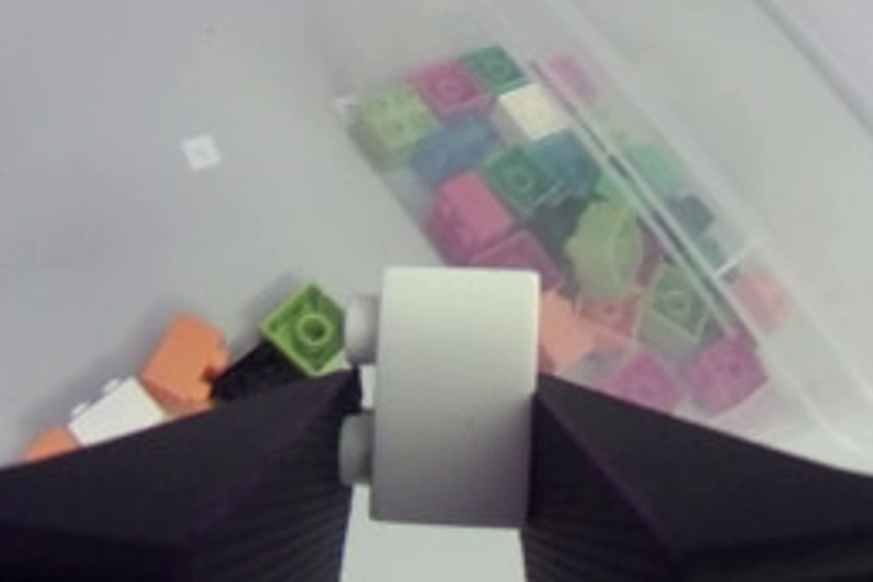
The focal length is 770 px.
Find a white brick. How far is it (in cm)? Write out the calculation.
Pixel: (448, 394)
Edge pixels: (436, 525), (443, 267)
Apparent size = √((443 − 436)² + (525 − 267)²) = 258 px
True size ≈ 3.1 cm
Distance from the camera = focal length × true size / apparent size = 770 × 3.1 / 258 = 9.3 cm
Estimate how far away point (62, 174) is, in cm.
33.5
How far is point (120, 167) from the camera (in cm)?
34.6
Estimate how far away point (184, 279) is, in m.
0.322
